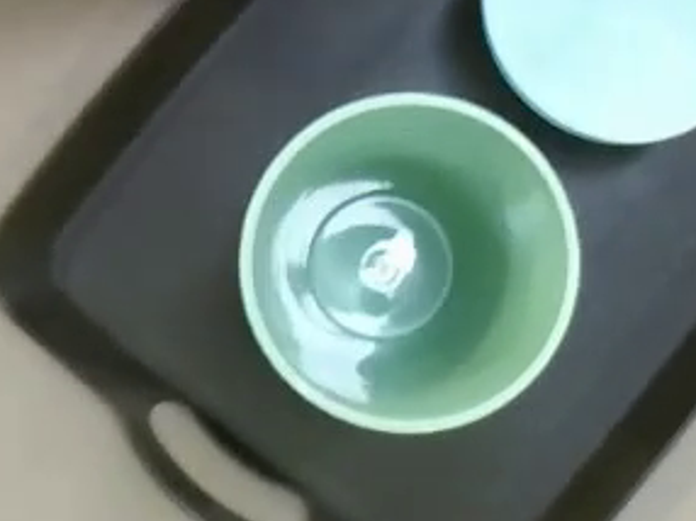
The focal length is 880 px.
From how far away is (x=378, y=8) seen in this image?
0.38 meters

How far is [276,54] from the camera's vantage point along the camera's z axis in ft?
1.24

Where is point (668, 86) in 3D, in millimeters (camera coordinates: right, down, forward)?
(130, -73, 340)

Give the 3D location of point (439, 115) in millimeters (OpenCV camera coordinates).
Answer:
(24, -39, 232)

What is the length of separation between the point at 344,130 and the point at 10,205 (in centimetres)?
18.2

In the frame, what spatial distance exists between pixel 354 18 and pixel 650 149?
146 millimetres

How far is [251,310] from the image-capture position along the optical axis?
220 millimetres

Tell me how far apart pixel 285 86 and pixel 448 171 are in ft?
0.37

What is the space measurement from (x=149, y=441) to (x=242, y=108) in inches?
5.77

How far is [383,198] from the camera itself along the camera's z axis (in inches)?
14.56

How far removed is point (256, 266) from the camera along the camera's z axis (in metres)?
0.23

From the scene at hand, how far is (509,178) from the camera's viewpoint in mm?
252

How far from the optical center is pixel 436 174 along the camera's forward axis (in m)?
0.31

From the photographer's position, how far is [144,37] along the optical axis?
0.35 metres

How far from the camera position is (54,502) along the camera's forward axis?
1.221ft

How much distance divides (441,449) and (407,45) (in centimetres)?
17.9

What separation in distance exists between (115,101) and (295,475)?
0.18m

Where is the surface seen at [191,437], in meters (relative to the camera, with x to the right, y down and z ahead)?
(-0.068, 0.075, 0.366)
